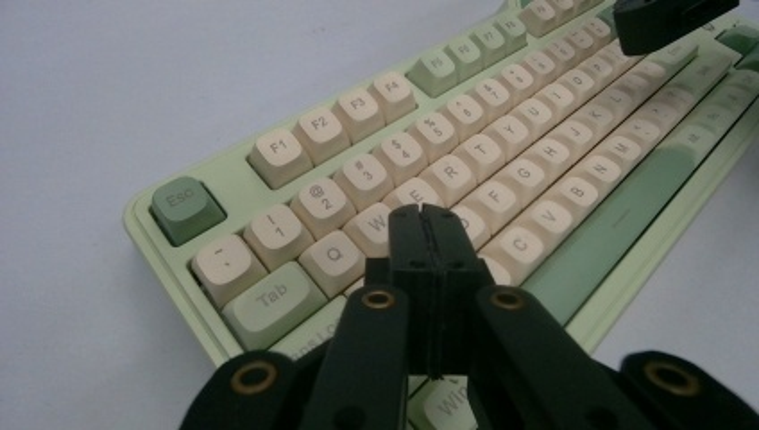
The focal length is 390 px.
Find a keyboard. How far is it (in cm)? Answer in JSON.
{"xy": [573, 140], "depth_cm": 16.1}
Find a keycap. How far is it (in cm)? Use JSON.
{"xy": [188, 212], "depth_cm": 12.2}
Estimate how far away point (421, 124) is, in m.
0.152
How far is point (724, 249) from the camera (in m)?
0.171
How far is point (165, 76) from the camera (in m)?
0.212
